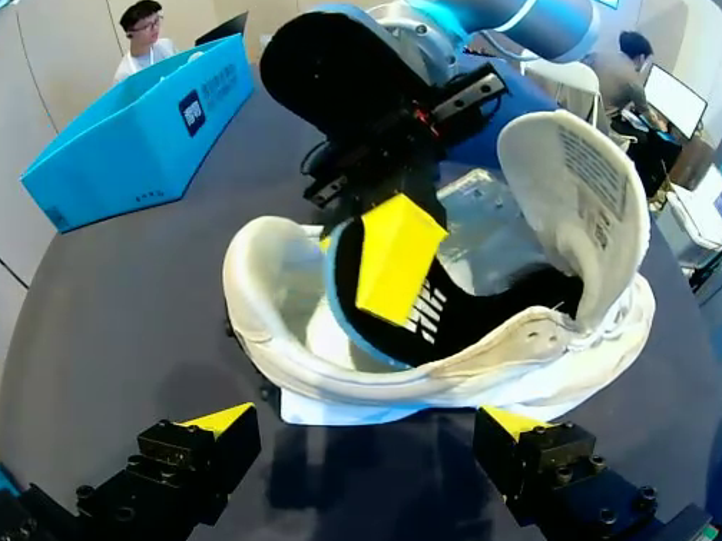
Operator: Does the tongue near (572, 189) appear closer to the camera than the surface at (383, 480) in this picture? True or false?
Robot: True.
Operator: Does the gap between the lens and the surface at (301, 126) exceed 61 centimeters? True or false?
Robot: False.
